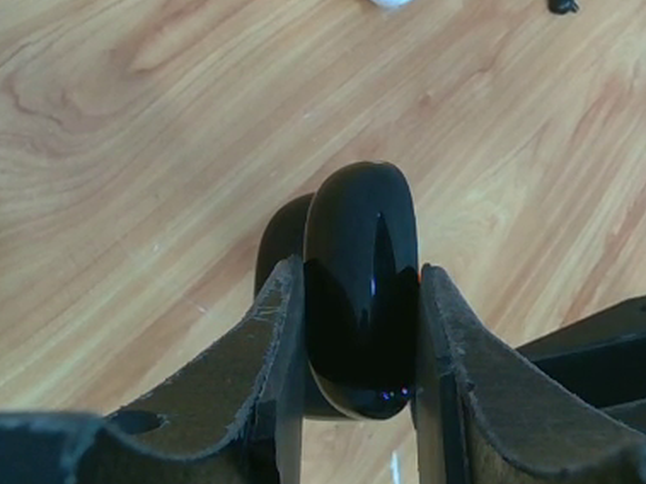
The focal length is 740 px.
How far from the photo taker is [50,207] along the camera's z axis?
26.8cm

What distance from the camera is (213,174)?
31.1 centimetres

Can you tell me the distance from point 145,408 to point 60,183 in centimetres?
20.6

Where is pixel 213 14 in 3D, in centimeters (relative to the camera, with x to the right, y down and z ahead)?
(-4.5, -9.5, 30.5)

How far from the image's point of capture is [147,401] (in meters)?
0.09

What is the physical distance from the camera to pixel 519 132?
44.8cm

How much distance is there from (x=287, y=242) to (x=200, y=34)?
163mm

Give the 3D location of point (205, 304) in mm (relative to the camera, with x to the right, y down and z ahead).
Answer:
(-48, 25, 312)

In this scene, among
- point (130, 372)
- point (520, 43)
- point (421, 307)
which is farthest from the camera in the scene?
point (520, 43)

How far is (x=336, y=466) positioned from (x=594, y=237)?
0.863 ft

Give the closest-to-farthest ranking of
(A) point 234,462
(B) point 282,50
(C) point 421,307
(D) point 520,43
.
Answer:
(A) point 234,462 → (C) point 421,307 → (B) point 282,50 → (D) point 520,43

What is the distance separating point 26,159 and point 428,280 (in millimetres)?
179

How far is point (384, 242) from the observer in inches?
5.60

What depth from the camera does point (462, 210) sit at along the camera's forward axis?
416 mm

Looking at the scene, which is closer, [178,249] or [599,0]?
[178,249]

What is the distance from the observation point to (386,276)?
14.0 centimetres

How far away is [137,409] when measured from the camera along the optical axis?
83 mm

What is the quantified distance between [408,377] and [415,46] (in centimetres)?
27.7

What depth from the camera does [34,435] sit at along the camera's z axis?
0.04 m

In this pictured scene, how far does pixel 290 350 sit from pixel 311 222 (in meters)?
0.05

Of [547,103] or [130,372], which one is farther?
[547,103]

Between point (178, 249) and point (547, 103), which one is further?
point (547, 103)

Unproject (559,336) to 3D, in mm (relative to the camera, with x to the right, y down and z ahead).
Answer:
(62, 25, 190)
